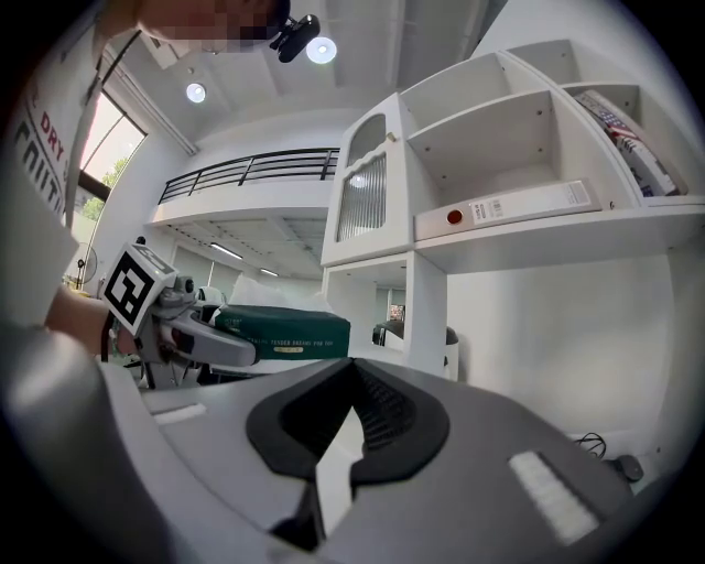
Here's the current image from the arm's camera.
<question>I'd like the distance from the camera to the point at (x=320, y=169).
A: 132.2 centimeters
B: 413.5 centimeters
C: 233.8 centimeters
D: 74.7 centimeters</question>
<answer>C: 233.8 centimeters</answer>
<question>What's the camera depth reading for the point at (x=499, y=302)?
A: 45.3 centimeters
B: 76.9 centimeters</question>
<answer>B: 76.9 centimeters</answer>
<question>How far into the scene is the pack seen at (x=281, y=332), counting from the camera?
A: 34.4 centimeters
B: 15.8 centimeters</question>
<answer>B: 15.8 centimeters</answer>
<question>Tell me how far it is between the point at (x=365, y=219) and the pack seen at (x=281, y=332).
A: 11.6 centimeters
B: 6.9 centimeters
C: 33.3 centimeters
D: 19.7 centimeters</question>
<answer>C: 33.3 centimeters</answer>
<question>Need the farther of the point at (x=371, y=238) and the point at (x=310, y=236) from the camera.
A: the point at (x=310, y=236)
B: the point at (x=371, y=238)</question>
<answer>A: the point at (x=310, y=236)</answer>
